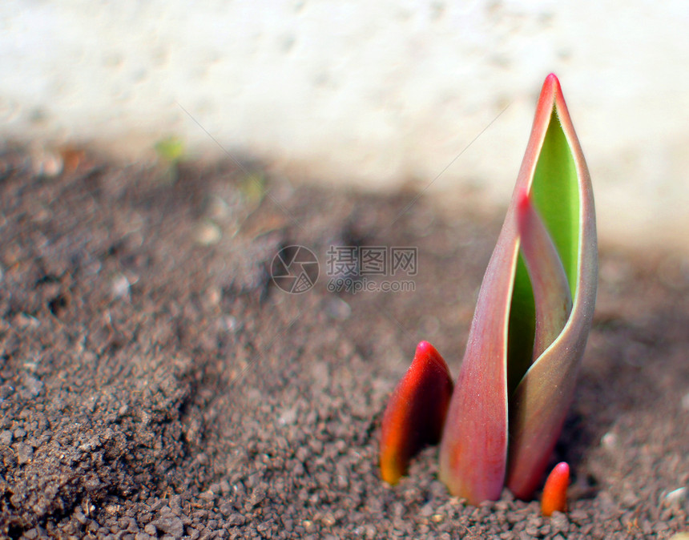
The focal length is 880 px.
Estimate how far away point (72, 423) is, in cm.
18.4
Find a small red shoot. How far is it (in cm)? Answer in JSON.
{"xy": [414, 412], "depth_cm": 18.5}
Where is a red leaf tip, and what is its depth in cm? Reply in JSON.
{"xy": [556, 489], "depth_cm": 18.1}
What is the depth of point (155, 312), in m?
0.222
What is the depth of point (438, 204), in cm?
27.7
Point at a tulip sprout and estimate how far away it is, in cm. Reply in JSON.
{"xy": [512, 334], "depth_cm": 17.5}
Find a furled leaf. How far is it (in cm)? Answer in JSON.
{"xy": [580, 271], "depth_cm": 15.9}
